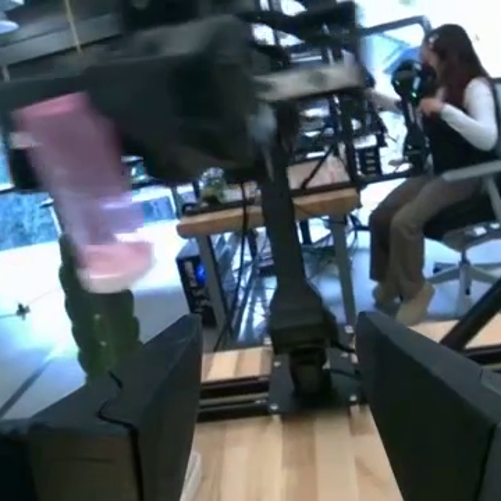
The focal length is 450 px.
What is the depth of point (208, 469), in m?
0.566
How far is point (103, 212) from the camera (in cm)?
13.9
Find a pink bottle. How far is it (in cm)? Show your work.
Pixel: (82, 171)
Edges: (55, 99), (125, 288)
Size in pixels = √((125 - 55)² + (288 - 99)²) = 202 px
Physical size ≈ 6.0 cm
Depth = focal length × physical size / size in pixels = 450 × 6.0 / 202 = 13.4 cm
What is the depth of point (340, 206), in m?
2.049
